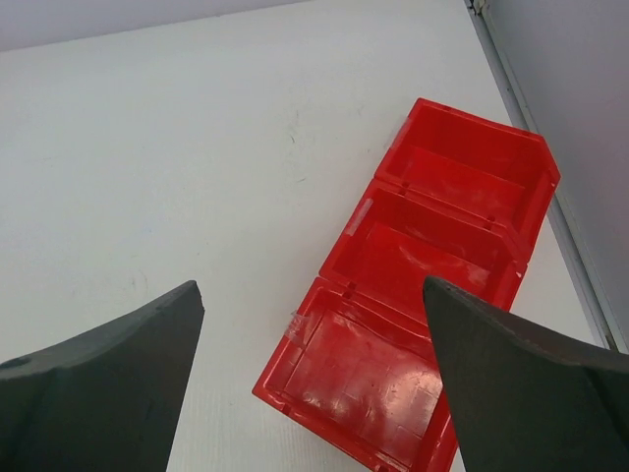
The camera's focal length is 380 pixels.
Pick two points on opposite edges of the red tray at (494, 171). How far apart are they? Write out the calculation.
Real size ≈ 17.8 cm
Opposite edges: (403, 126), (548, 205)
Size in the image = √((548 - 403)² + (205 - 126)²) = 165 px
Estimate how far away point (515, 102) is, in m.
0.555
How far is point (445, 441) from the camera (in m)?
0.328
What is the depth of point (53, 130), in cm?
58.4
